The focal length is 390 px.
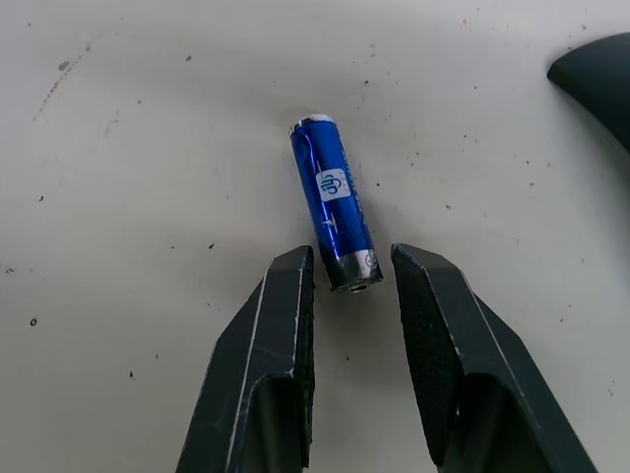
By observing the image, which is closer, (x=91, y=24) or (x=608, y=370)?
(x=608, y=370)

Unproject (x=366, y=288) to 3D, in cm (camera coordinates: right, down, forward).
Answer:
(1.4, 1.5, 10.0)

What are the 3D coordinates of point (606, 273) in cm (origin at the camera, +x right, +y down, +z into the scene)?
(8.2, 1.2, 10.6)

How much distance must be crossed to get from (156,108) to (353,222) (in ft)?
0.22

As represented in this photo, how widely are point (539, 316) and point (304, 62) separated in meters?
0.10

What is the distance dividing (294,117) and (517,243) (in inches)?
2.87

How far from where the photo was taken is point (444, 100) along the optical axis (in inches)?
4.68

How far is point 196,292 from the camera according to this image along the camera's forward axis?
0.10 meters

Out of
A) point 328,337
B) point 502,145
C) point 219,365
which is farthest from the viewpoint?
point 502,145

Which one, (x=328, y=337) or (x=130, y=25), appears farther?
(x=130, y=25)

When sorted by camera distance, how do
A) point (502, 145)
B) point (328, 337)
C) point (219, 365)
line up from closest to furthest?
point (219, 365) → point (328, 337) → point (502, 145)

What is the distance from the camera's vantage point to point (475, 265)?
10.4 centimetres

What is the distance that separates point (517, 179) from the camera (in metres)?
0.11

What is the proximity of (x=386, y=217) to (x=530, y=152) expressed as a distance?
51mm

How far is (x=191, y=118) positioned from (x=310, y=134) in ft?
0.12

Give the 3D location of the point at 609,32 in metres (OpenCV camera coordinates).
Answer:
(0.102, -0.068, 0.130)

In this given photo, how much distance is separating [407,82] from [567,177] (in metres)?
0.06

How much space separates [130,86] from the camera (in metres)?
0.11

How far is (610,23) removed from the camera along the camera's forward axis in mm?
132

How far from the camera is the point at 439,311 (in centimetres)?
6.7

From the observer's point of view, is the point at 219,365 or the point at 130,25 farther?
the point at 130,25

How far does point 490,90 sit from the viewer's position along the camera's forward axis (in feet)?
0.40

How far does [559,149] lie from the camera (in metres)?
0.12
